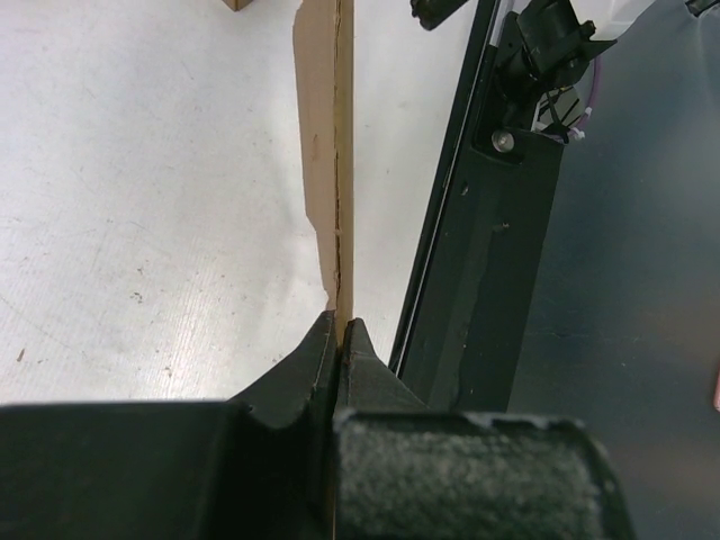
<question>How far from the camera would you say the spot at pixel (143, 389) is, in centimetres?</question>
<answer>42.5 centimetres.</answer>
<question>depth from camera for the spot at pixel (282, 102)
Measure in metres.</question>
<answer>0.492 metres.</answer>
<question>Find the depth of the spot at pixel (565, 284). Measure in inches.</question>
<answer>21.6 inches.</answer>
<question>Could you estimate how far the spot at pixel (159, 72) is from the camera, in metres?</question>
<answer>0.465 metres.</answer>
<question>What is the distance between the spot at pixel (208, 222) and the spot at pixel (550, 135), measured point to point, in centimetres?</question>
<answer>43.6 centimetres.</answer>
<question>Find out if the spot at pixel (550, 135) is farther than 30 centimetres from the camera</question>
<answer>Yes.</answer>
